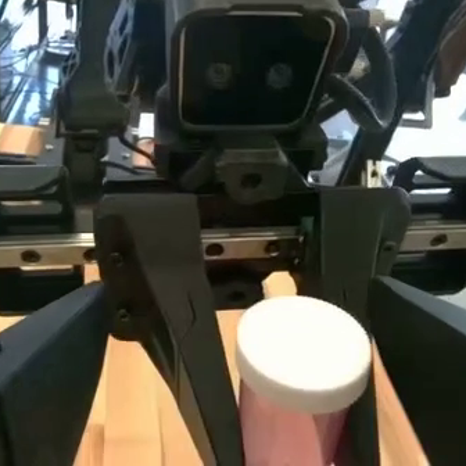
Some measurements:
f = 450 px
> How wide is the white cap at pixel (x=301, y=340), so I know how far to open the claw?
1.0 in or so.
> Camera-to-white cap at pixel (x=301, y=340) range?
I'd say 3.4 in.
